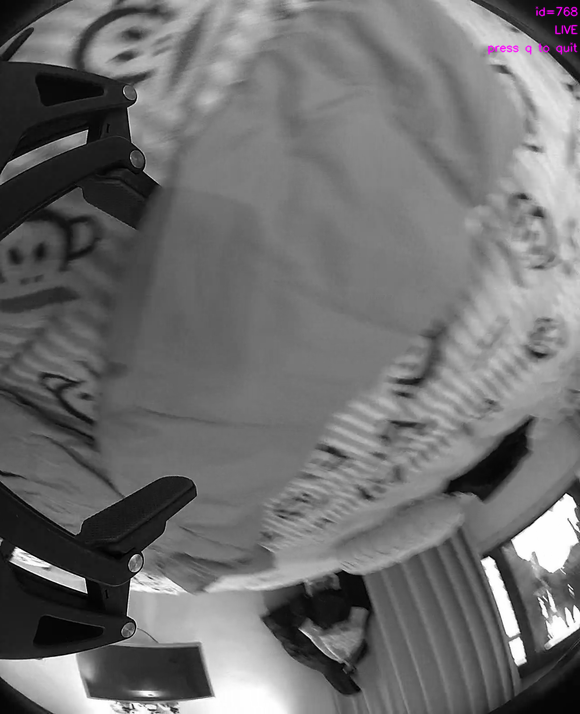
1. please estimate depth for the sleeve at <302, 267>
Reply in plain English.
10.1 cm.
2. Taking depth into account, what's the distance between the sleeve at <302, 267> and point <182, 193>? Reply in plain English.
About 5.3 cm.
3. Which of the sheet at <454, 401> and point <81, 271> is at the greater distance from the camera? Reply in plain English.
The sheet at <454, 401>, I'd say.
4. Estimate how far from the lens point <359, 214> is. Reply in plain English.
Roughly 9.3 cm from the viewpoint.
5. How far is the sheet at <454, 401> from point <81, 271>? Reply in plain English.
The distance is about 31.6 cm.
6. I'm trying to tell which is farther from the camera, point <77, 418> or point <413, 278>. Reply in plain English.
Point <77, 418> is deeper.
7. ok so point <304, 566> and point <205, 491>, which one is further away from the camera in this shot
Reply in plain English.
The farther one is point <304, 566>.
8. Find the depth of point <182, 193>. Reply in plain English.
Depth: 8.0 cm.
